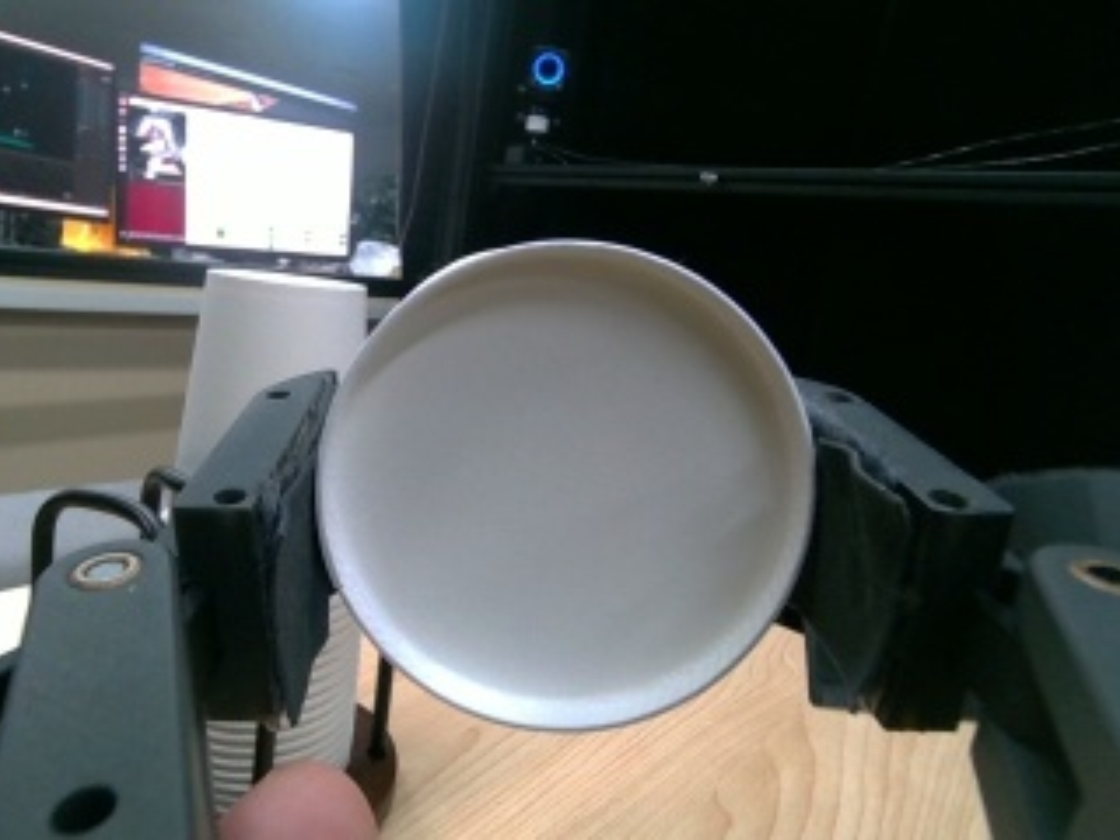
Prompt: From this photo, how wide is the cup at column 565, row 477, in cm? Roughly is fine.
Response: 6 centimeters

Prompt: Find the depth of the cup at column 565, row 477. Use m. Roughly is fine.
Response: 0.09 meters

